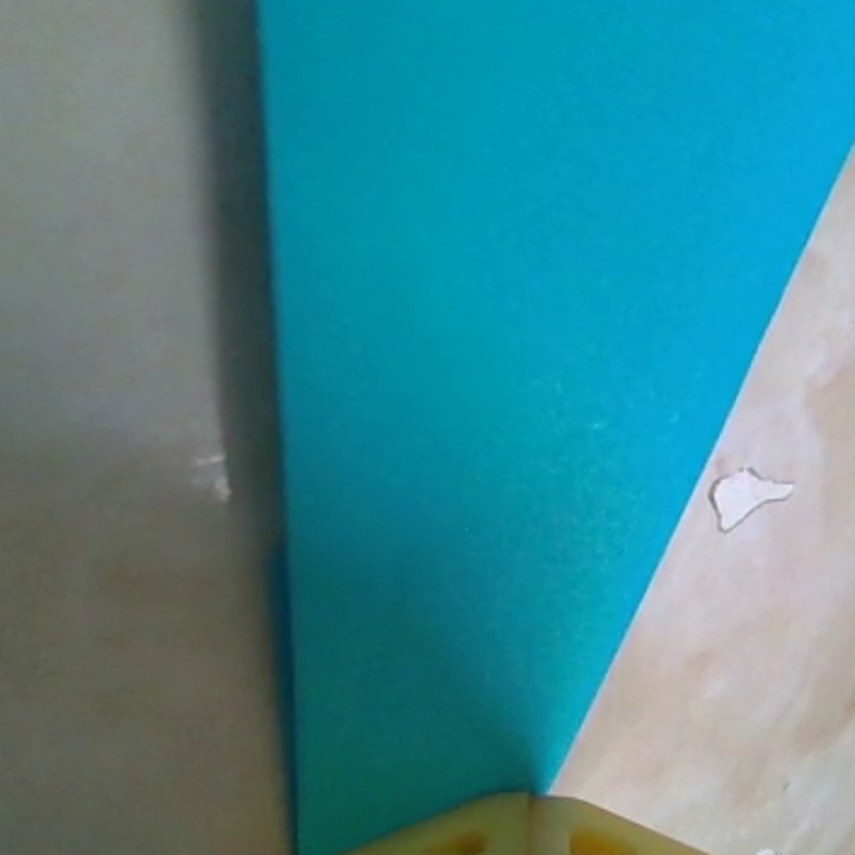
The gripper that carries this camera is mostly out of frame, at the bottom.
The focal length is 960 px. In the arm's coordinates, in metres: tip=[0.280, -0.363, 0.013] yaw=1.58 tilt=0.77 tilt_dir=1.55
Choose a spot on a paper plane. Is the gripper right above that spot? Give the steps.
Paper plane: at (509, 345)
Going straight down, the gripper lands at: (511, 836)
Error right in the image ~ -0.005 m
Error up in the image ~ 0.052 m
Image right, in the arm's axes = (cos(yaw), sin(yaw)) = (cos(1.58), sin(1.58)) = (-0.009, 1.000)
Image up, in the arm's axes = (-sin(yaw), cos(yaw)) = (-1.000, -0.009)
Move = error right * image right + error up * image up = -0.005 * (-0.009, 1.000) + 0.052 * (-1.000, -0.009) = (-0.052, -0.005) m
New position = tip + move = (0.280, -0.363) + (-0.052, -0.005) = (0.228, -0.368) m
Distance to move = sqrt((-0.052)**2 + (-0.005)**2) = 0.052 m
Lined up (within 0.02 m)? 0.052 >= 0.02, so no
